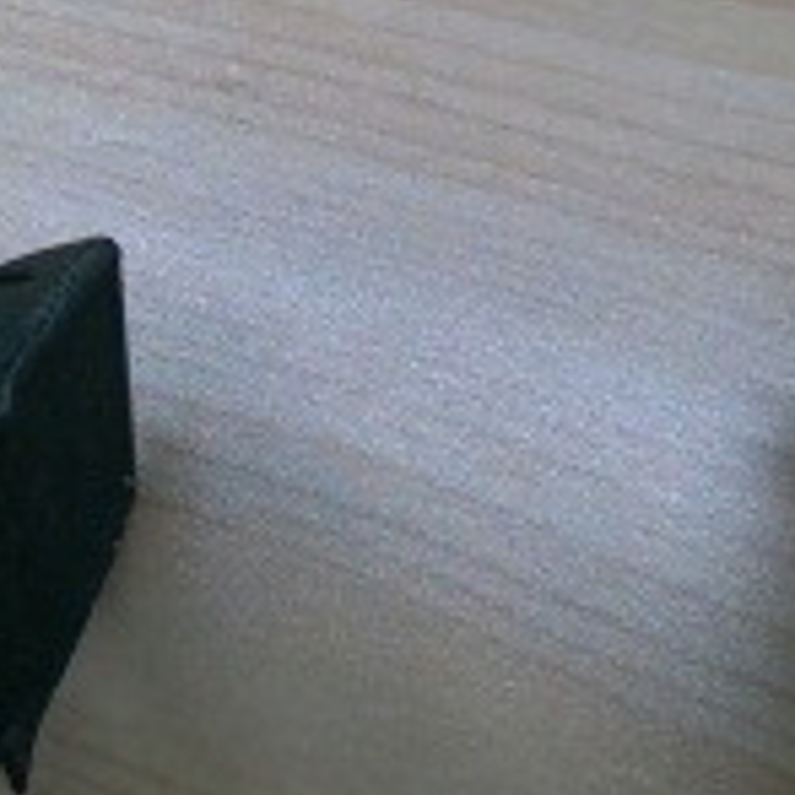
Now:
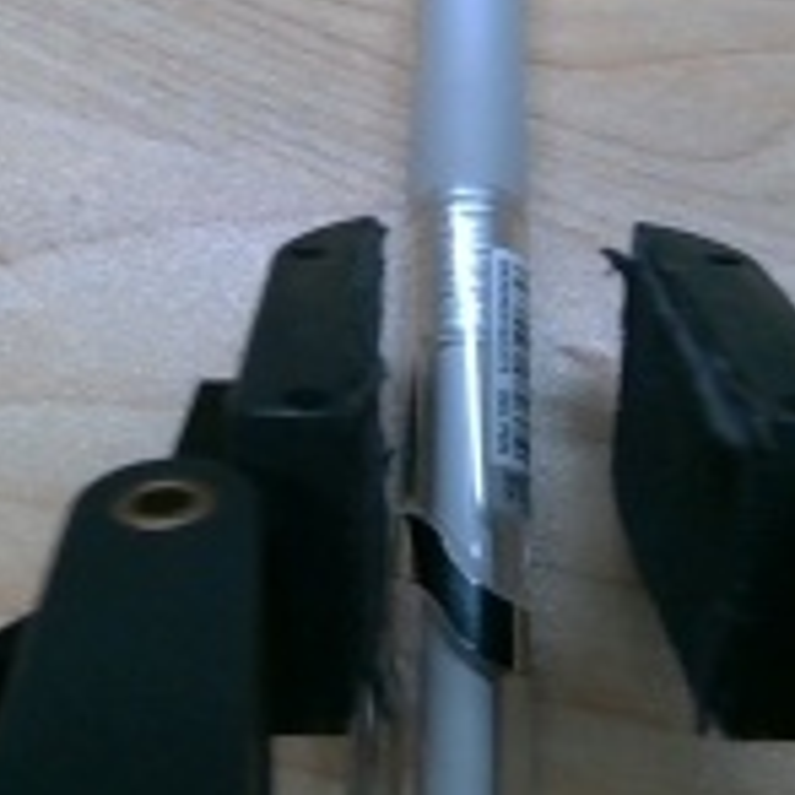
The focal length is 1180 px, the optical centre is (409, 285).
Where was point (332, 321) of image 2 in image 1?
on the gripper
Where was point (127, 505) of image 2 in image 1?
on the gripper
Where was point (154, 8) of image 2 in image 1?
out of view
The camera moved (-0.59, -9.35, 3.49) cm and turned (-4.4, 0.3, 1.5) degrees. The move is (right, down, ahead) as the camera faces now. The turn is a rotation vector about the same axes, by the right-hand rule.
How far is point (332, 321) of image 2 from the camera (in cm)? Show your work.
Same point in image 1: it moves with the camera, so can't triangulate
Depth by eye ~ 8.1 cm
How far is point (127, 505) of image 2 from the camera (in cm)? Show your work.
Same point in image 1: it moves with the camera, so can't triangulate
Depth by eye ~ 6.8 cm
